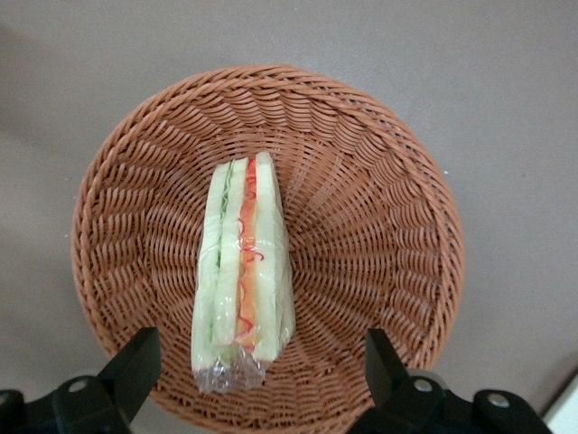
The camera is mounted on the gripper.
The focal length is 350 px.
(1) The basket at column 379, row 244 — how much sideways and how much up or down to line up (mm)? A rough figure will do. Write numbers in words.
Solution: eighty-five millimetres to the right, then thirteen millimetres up
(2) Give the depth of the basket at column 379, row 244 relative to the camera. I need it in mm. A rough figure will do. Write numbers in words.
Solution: two hundred eighty-eight millimetres
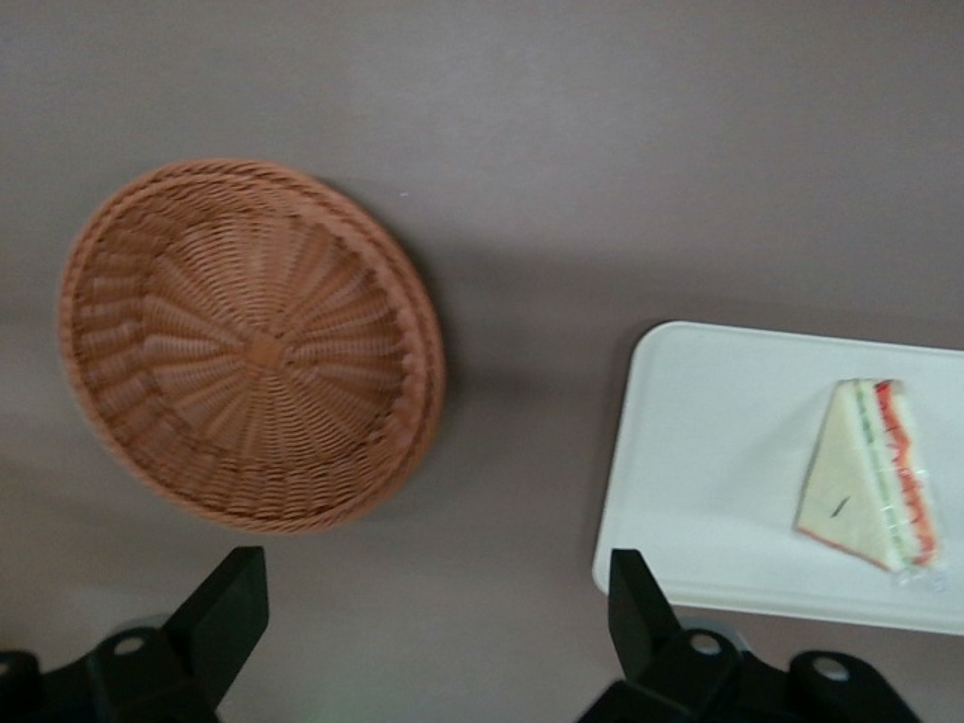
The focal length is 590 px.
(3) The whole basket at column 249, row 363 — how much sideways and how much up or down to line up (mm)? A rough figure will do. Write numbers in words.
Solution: one hundred eighty millimetres to the left, then four millimetres up
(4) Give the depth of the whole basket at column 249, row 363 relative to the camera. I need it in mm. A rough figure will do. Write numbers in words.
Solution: four hundred seventy-seven millimetres
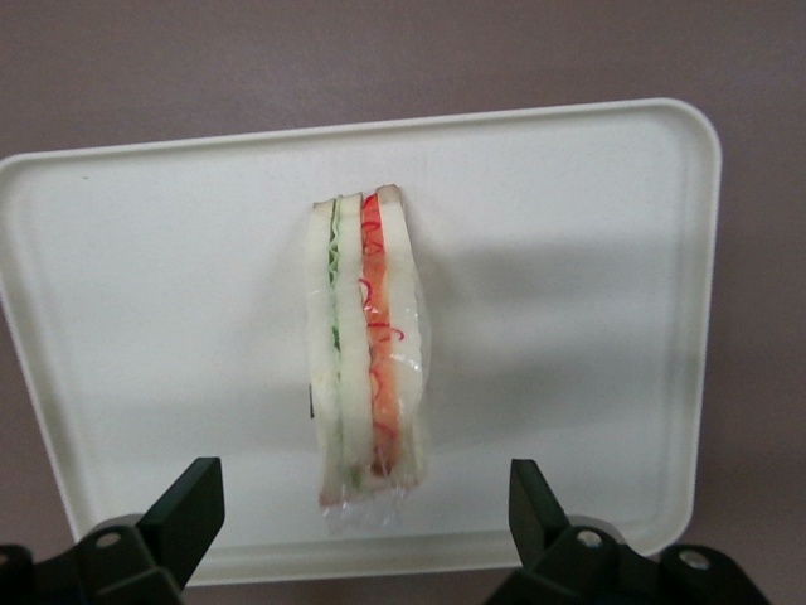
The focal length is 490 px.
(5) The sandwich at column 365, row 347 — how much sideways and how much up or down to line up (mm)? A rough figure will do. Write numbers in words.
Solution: five millimetres to the left, then twenty-nine millimetres up
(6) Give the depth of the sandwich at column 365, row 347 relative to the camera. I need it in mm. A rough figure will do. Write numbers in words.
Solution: two hundred four millimetres
